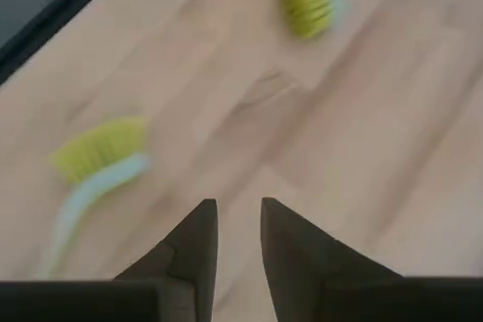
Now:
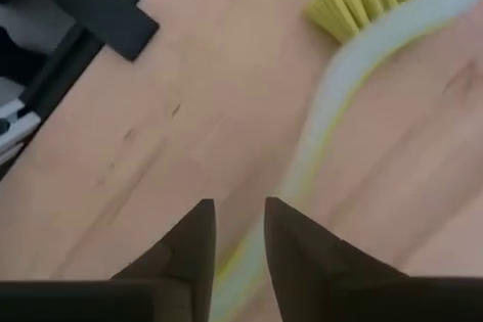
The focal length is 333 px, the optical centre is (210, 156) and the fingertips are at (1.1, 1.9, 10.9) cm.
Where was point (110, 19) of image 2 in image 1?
out of view
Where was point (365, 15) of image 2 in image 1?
[83, 173]
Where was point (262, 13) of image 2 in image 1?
[27, 167]
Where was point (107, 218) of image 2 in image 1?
out of view
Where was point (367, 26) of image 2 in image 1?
[85, 179]
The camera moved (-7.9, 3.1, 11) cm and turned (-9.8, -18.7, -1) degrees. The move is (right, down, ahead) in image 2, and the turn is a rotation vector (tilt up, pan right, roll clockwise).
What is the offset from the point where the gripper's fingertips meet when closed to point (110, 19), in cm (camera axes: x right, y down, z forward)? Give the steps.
In image 1: out of view, so can't triangulate
Depth ≈ 16.9 cm
Right of the camera = (x − centre x) × depth / focal length = (110 − 210) × 16.9 / 333 = -5.1 cm
Down from the camera = (y − centre y) × depth / focal length = (19 − 156) × 16.9 / 333 = -7.0 cm
From the fingertips = (right, down, depth) − fingertips = (-5.1, -7.0, 16.9) − (1.1, 1.9, 10.9) = (-6.2, -8.9, 6.0) cm
Between the fingers? no
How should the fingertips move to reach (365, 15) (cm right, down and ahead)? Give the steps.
In image 1: (83, 173)
Lens distortion: small
Without the rotation = (83, 173) rotated by (9.8, 18.7, 1) degrees = (197, 115)
Parallax in x = 197 − 365 = -168 px
Pixels from centre = 197 − 210 = -13 px
Depth = (focal length × move right − pixels from centre × move ahead) / parallax = (333 × (-7.9) − (-13) × 11) / (-168) = (-2630.7 − (-143)) / (-168) = -2487.7 / (-168) = 14.8 cm
Right of the camera = (x − centre x) × depth / focal length = (365 − 210) × 14.8 / 333 = 6.9 cm
Down from the camera = (y − centre y) × depth / focal length = (15 − 156) × 14.8 / 333 = -6.3 cm
From the fingertips = (right, down, depth) − fingertips = (6.9, -6.3, 14.8) − (1.1, 1.9, 10.9) = (5.8, -8.2, 3.9) cm
Between the fingers? no
